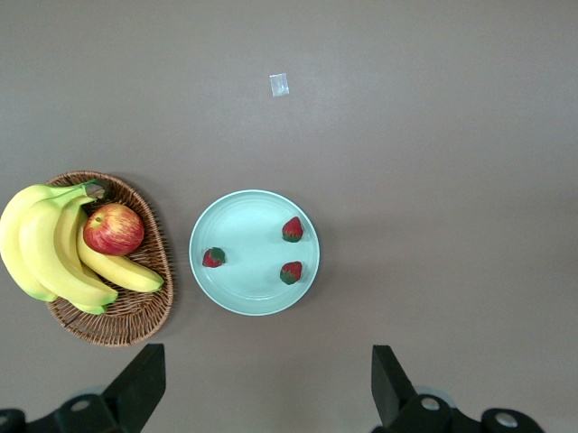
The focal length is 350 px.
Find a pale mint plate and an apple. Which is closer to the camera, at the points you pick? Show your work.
Pale mint plate: at (244, 223), depth ~ 54.5 cm
Apple: at (113, 232), depth ~ 47.4 cm
Comparison: 47.4 < 54.5
Closer: apple
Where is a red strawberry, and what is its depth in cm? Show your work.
Location: (292, 230)
Edges: (292, 217), (292, 242)
Apparent size = 242 - 217 = 25 px
True size ~ 3.6 cm
Depth = focal length * true size / apparent size = 350 * 3.6 / 25 = 50.4 cm
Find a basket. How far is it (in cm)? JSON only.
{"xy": [137, 315], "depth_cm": 57.0}
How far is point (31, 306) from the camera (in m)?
0.583
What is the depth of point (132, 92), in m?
0.517
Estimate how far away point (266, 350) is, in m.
0.589
